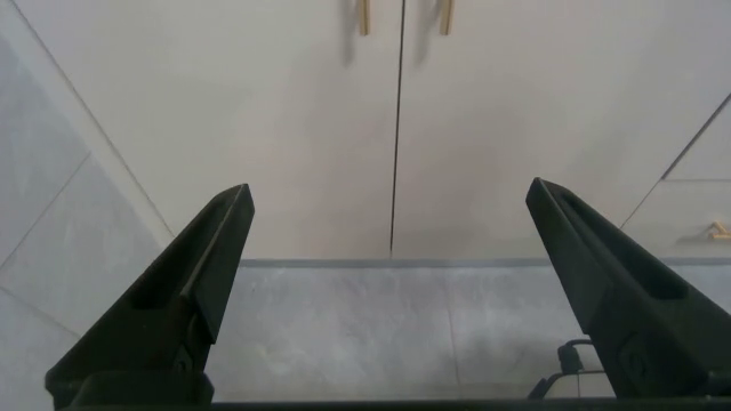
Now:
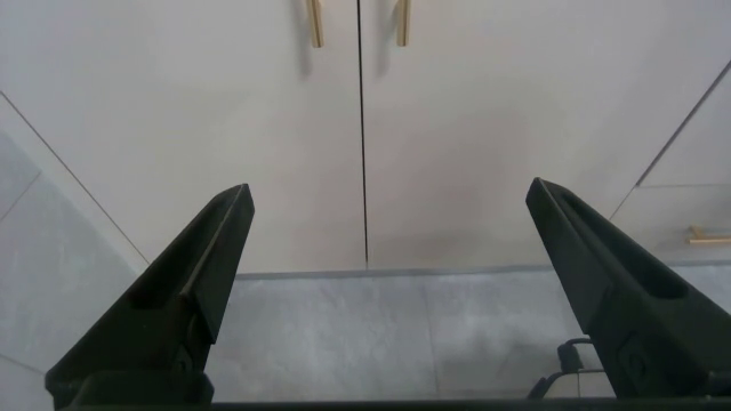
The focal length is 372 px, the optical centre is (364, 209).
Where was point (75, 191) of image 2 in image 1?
[119, 172]
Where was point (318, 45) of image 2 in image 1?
[364, 32]
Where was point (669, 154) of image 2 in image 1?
[696, 149]
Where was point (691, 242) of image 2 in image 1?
[715, 238]
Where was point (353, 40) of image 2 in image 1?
[396, 29]
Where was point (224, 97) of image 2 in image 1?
[269, 82]
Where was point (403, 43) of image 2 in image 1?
[446, 32]
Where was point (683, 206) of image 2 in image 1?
[707, 202]
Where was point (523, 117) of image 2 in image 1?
[553, 108]
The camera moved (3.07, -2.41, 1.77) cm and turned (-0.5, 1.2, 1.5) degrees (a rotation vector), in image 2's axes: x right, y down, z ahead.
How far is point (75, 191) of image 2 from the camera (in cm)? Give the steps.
In image 1: (119, 172)
Lens distortion: small
Without the rotation = (119, 172) rotated by (0.5, -1.2, -1.5) degrees = (107, 175)
Shift in x = 107 − 75 = 32 px
Pixels from centre = 107 − 364 = -257 px
Depth = (focal length × move right − pixels from centre × move ahead) / shift = (372 × 3.07 − (-257) × 1.77) / 32 = (1142.04 − (-454.89)) / 32 = 1596.93 / 32 = 49.9 cm
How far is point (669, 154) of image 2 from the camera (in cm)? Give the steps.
In image 1: (696, 149)
Lens distortion: small
Without the rotation = (696, 149) rotated by (0.5, -1.2, -1.5) degrees = (681, 138)
Shift in y = 138 − 154 = -16 px
Pixels from centre = 138 − 209 = -71 px
Depth = (focal length × move down − pixels from centre × move ahead) / shift = (372 × (-2.41) − (-71) × 1.77) / (-16) = (-896.52 − (-125.67)) / (-16) = -770.85 / (-16) = 48.2 cm
